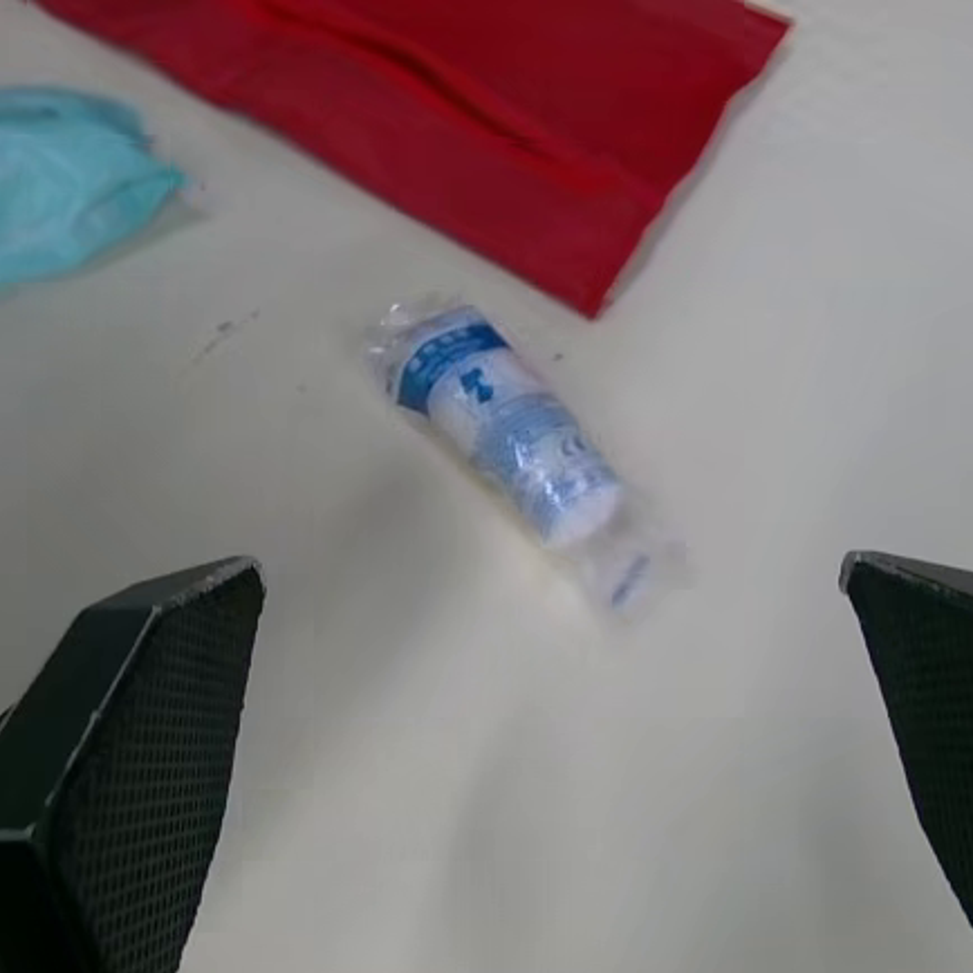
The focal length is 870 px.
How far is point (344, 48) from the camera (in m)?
0.310
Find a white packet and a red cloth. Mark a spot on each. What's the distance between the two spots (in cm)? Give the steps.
White packet: pixel (445, 364), depth ≈ 23.4 cm
Red cloth: pixel (534, 128), depth ≈ 30.9 cm
Difference across the image ≈ 10.4 cm
Depth difference = 30.9 - 23.4 = 7.5 cm
Distance = √(difference across the image² + depth difference²) = √(10.4² + 7.5²) = 12.8 cm
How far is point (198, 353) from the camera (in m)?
0.239
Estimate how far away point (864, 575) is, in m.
0.099
